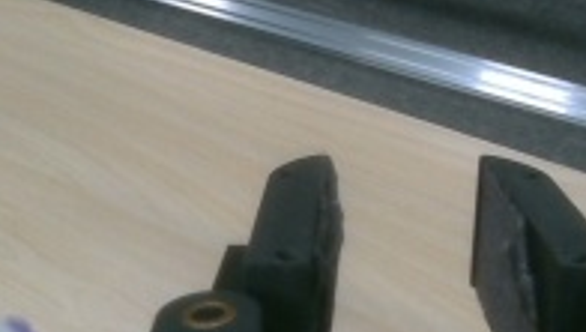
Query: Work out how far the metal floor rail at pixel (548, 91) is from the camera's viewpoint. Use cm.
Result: 114.3cm.
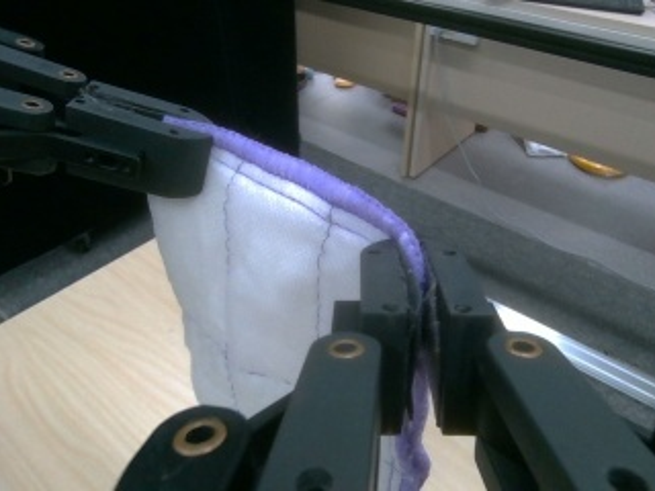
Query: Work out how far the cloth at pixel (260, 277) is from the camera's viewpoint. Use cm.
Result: 14.1cm.
